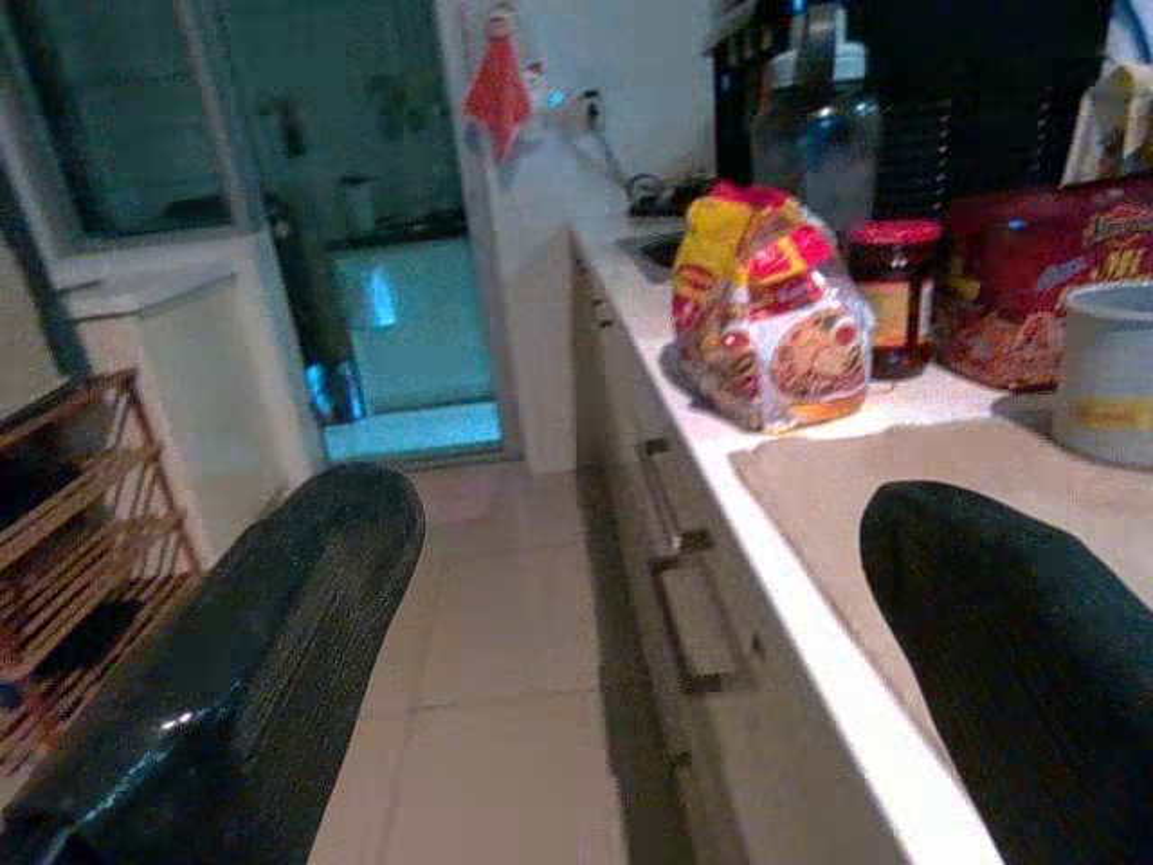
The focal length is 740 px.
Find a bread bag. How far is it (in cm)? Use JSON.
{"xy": [777, 314], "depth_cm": 46.5}
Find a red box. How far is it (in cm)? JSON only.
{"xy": [1027, 273], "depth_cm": 47.2}
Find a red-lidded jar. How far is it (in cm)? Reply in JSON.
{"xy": [892, 287], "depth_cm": 51.4}
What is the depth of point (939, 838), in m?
0.205
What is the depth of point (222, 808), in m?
0.058
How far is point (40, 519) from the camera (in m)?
1.187
